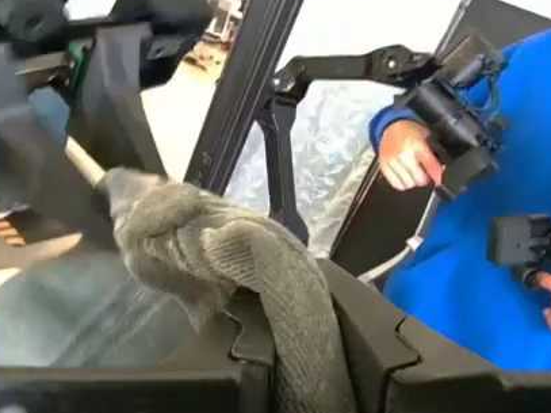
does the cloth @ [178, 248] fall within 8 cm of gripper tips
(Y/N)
Y.
